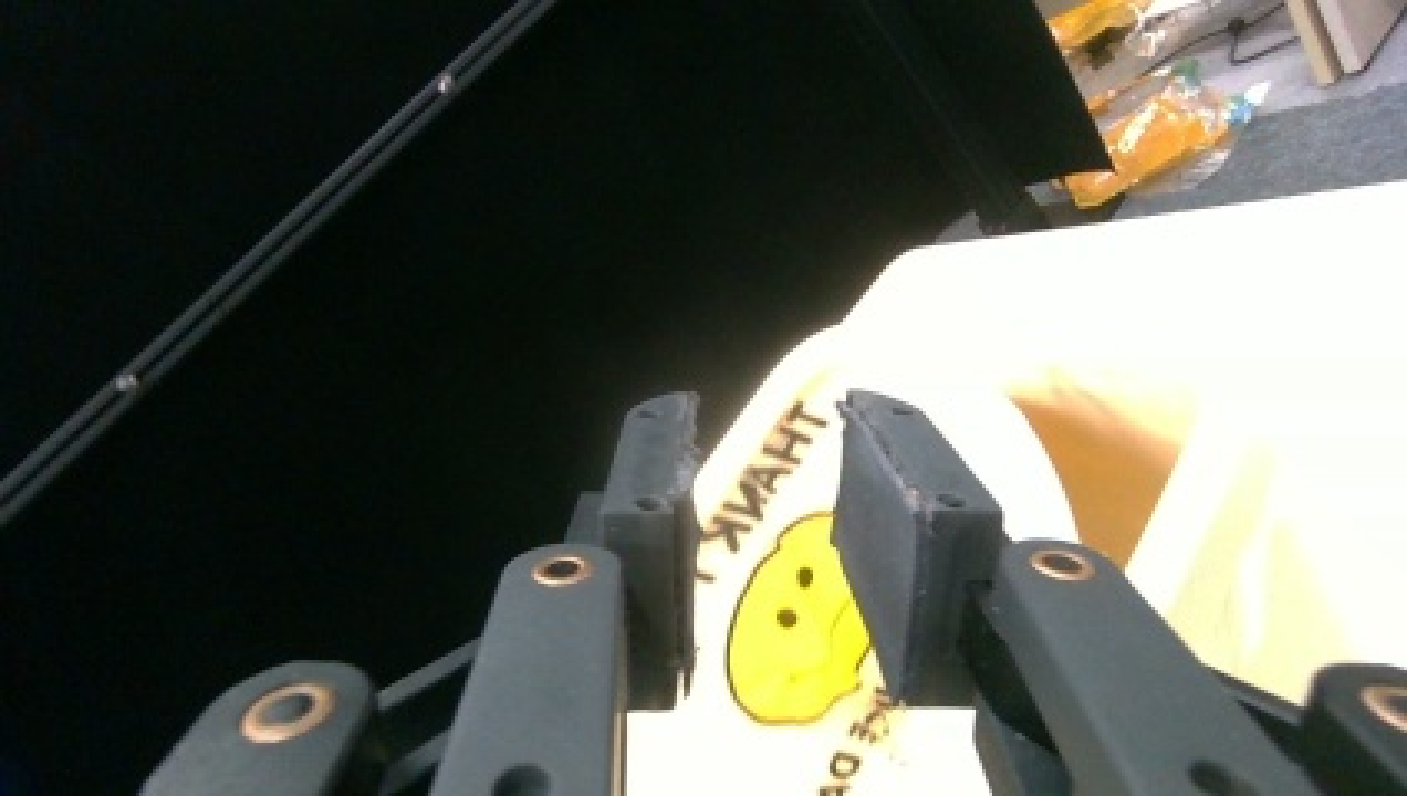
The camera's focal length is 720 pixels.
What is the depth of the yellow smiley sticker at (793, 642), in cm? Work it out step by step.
Actual span ≈ 6.0 cm
Opposite edges: (767, 558), (817, 716)
Apparent span = √((817 − 767)² + (716 − 558)²) = 166 px
Distance = focal length × actual span / apparent span = 720 × 6.0 / 166 = 26.0 cm
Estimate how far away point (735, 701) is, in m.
0.26
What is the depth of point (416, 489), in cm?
118.8
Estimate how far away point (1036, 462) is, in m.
0.17
